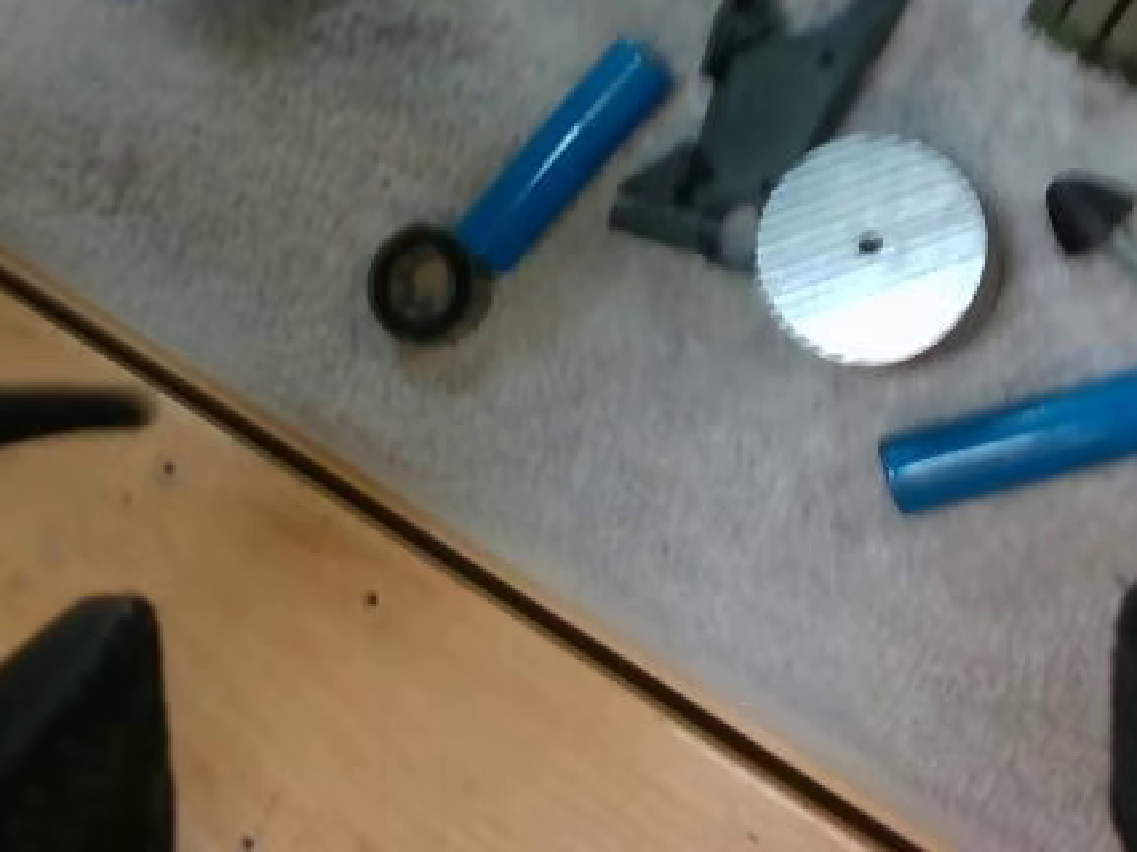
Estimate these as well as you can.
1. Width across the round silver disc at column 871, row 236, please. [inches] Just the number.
1.9
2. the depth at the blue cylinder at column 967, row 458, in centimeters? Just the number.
35.2
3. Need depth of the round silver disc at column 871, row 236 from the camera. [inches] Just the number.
13.9
